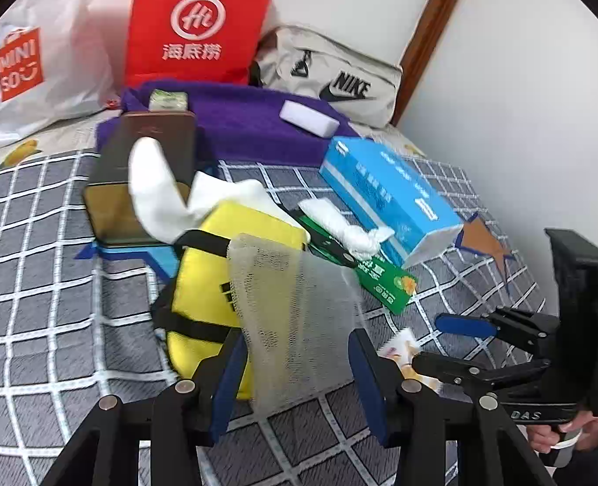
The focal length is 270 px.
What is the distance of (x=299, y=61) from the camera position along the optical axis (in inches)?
16.98

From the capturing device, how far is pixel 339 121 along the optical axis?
1.342ft

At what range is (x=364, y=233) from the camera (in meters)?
0.232

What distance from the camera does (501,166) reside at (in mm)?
521

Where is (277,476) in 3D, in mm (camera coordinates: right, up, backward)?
(-12, -125, -104)

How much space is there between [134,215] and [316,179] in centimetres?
21.3

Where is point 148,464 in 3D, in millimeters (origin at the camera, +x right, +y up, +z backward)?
(-78, -111, -86)

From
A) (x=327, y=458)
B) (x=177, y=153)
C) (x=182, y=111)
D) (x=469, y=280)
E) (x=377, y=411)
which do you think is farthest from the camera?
(x=469, y=280)

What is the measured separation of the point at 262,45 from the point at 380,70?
0.266m

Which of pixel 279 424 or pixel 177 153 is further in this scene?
pixel 177 153

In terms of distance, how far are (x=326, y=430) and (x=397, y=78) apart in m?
0.707

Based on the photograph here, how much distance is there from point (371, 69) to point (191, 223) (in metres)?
0.548

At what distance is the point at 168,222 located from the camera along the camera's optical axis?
0.144 metres

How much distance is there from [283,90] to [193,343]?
1.563 ft

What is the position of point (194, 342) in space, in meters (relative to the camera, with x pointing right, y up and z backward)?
(-0.053, -0.049, -0.122)

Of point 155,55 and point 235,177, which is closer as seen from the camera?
point 235,177

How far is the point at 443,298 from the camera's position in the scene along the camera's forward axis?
0.245m

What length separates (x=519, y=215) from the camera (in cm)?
50.0

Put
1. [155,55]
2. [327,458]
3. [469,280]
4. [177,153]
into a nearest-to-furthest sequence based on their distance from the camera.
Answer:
[327,458] < [177,153] < [469,280] < [155,55]

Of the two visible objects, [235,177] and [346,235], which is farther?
[235,177]

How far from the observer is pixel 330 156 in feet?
0.991

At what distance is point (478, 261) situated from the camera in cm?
30.3

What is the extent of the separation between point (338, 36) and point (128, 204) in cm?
65.8
